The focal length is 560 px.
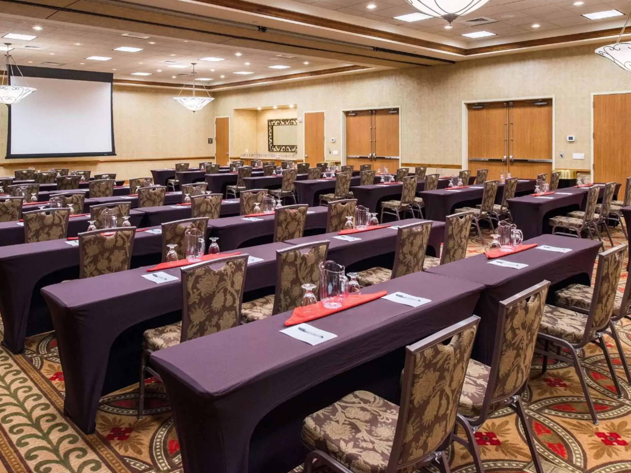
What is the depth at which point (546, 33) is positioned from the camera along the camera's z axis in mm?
11461

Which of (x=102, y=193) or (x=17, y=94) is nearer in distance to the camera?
(x=102, y=193)

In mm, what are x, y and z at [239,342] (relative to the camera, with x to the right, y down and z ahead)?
(-315, 439, 2294)

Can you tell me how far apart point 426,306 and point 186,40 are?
31.8 feet

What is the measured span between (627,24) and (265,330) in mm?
10881

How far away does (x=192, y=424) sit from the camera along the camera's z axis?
2029 millimetres

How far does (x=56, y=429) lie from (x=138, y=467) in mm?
649

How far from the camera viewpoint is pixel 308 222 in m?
6.10

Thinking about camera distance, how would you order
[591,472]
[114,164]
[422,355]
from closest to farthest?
[422,355]
[591,472]
[114,164]

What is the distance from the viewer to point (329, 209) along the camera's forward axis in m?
5.45

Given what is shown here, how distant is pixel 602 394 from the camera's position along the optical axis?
352cm

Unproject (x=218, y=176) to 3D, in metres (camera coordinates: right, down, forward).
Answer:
(-2.12, -1.31, 12.07)

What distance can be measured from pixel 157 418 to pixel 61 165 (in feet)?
54.1

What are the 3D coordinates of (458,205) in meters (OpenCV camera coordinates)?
(2.35, -0.51, 9.29)

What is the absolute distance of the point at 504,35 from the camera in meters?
11.7

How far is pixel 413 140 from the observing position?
49.0ft

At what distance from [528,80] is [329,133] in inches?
252

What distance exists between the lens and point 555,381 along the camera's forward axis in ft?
12.1

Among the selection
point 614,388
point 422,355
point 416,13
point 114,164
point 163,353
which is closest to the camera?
point 422,355

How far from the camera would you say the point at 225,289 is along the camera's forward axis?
300 cm

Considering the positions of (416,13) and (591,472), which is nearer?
(591,472)

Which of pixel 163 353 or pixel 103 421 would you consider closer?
pixel 163 353

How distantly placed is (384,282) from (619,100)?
33.5 ft
